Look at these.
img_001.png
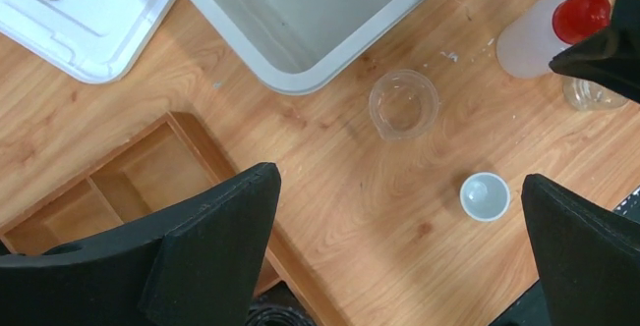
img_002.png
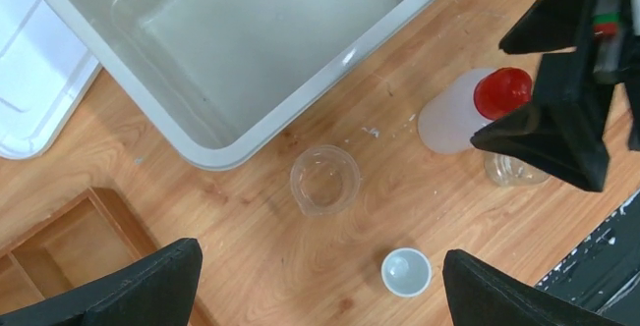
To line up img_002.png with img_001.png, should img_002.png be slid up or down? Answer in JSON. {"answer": "up"}
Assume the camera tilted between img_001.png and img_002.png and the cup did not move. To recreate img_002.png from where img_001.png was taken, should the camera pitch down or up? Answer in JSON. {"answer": "up"}
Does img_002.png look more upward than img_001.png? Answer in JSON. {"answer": "yes"}
